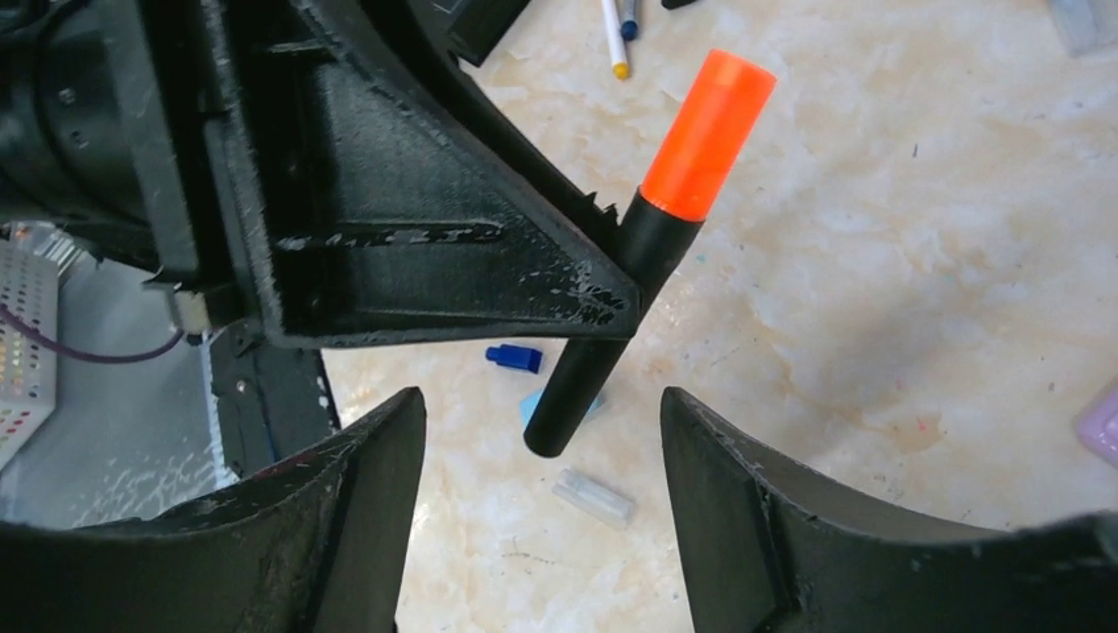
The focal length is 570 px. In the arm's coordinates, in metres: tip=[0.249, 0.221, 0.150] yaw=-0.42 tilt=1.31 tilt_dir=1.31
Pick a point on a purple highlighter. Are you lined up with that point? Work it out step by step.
Purple highlighter: pixel (1092, 427)
Where the gripper would land if it went straight down: (544, 399)
Gap right in the image ≈ 0.137 m
Gap up in the image ≈ 0.002 m
Image right, in the arm's axes = (cos(yaw), sin(yaw)) = (cos(-0.42), sin(-0.42)) = (0.913, -0.408)
Image up, in the arm's axes = (-sin(yaw), cos(yaw)) = (0.408, 0.913)
Move = gap right × image right + gap up × image up = 0.137 × (0.913, -0.408) + 0.002 × (0.408, 0.913) = (0.126, -0.054) m
Goal = tip + move = (0.249, 0.221) + (0.126, -0.054) = (0.375, 0.167) m
Distance to move = √(0.126² + (-0.054)²) = 0.137 m
Lined up (within 0.02 m)? 0.137 ≥ 0.02, so no
